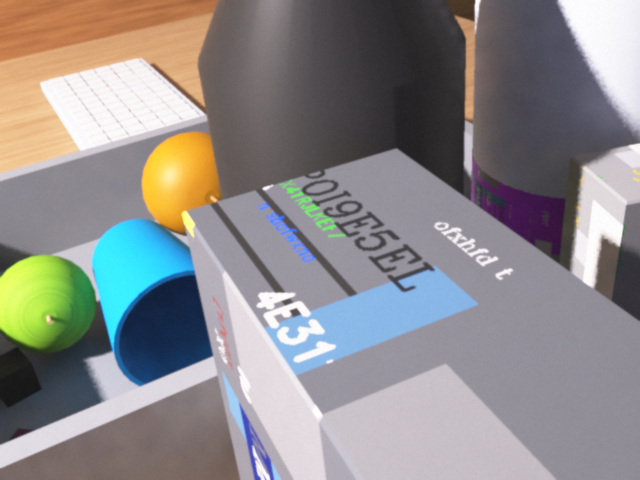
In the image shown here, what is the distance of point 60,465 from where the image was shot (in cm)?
32.7

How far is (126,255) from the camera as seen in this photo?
17.47 inches

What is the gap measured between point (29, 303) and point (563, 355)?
379mm

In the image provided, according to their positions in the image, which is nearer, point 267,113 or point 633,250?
point 267,113

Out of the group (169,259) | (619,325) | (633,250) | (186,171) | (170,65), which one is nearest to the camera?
(619,325)

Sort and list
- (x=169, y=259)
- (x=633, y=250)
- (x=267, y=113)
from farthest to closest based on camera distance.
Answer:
(x=169, y=259)
(x=633, y=250)
(x=267, y=113)

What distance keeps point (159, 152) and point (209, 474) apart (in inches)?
8.34

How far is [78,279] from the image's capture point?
1.512 feet

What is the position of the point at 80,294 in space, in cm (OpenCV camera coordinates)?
(-14.7, 3.3, 45.8)

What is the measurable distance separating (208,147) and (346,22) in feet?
0.938

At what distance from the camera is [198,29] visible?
3.582 feet

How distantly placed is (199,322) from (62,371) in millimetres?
91

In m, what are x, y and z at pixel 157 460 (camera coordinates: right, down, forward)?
(-0.077, 0.105, 0.354)

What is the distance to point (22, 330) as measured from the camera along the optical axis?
0.445m

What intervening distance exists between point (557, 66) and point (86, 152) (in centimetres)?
40.3

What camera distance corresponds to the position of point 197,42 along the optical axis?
1.039 m

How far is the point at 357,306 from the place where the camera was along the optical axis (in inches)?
5.77

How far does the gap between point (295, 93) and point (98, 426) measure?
0.633 ft

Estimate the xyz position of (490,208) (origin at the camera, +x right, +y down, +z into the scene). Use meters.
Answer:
(0.075, -0.014, 0.329)

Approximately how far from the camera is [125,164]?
0.589 metres

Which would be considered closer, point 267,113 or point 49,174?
point 267,113

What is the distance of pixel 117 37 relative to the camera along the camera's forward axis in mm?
1094
